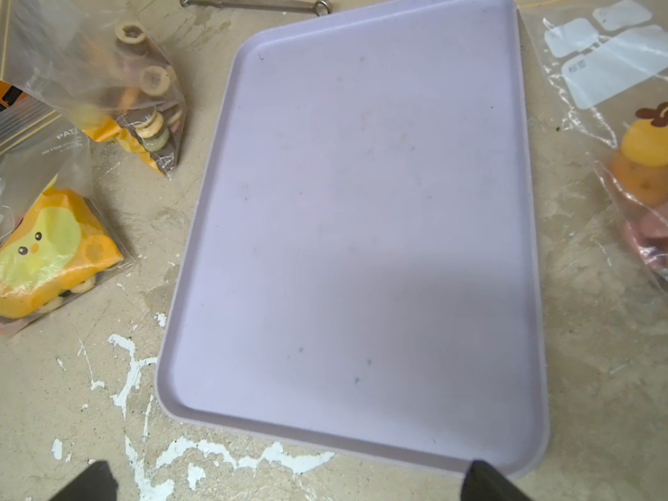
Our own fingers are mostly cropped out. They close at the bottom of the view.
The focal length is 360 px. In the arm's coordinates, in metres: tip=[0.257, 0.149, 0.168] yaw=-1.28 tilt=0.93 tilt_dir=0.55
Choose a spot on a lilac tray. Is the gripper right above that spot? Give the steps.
Lilac tray: pixel (354, 331)
Spot straight below the gripper: (368, 465)
Error right in the picture ~ -0.002 m
Error up in the picture ~ 0.081 m
Picture right, in the arm's axes = (cos(yaw), sin(yaw)) = (cos(-1.28), sin(-1.28)) = (0.287, -0.958)
Picture up, in the arm's axes = (-sin(yaw), cos(yaw)) = (0.958, 0.287)
Move = error right * picture right + error up * picture up = -0.002 * (0.287, -0.958) + 0.081 * (0.958, 0.287) = (0.077, 0.025) m
Goal = tip + move = (0.257, 0.149) + (0.077, 0.025) = (0.334, 0.174) m
Distance to move = sqrt(0.077**2 + 0.025**2) = 0.081 m
Lined up (within 0.02 m)? 0.081 >= 0.02, so no
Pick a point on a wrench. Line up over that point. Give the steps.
Wrench: pixel (318, 7)
Spot straight below the gripper: (368, 465)
Error right in the picture ~ -0.014 m
Error up in the picture ~ 0.409 m
Picture right, in the arm's axes = (cos(yaw), sin(yaw)) = (cos(-1.28), sin(-1.28)) = (0.287, -0.958)
Picture up, in the arm's axes = (-sin(yaw), cos(yaw)) = (0.958, 0.287)
Move = error right * picture right + error up * picture up = -0.014 * (0.287, -0.958) + 0.409 * (0.958, 0.287) = (0.388, 0.131) m
Goal = tip + move = (0.257, 0.149) + (0.388, 0.131) = (0.645, 0.280) m
Distance to move = sqrt(0.388**2 + 0.131**2) = 0.410 m
Already lined up (within 0.02 m)? 0.410 >= 0.02, so no
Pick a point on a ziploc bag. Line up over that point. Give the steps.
Ziploc bag: pixel (47, 36)
Spot straight below the gripper: (368, 465)
Error right in the picture ~ -0.224 m
Error up in the picture ~ 0.303 m
Picture right, in the arm's axes = (cos(yaw), sin(yaw)) = (cos(-1.28), sin(-1.28)) = (0.287, -0.958)
Picture up, in the arm's axes = (-sin(yaw), cos(yaw)) = (0.958, 0.287)
Move = error right * picture right + error up * picture up = -0.224 * (0.287, -0.958) + 0.303 * (0.958, 0.287) = (0.226, 0.302) m
Goal = tip + move = (0.257, 0.149) + (0.226, 0.302) = (0.483, 0.451) m
Distance to move = sqrt(0.226**2 + 0.302**2) = 0.377 m
Already lined up (within 0.02 m)? 0.377 >= 0.02, so no
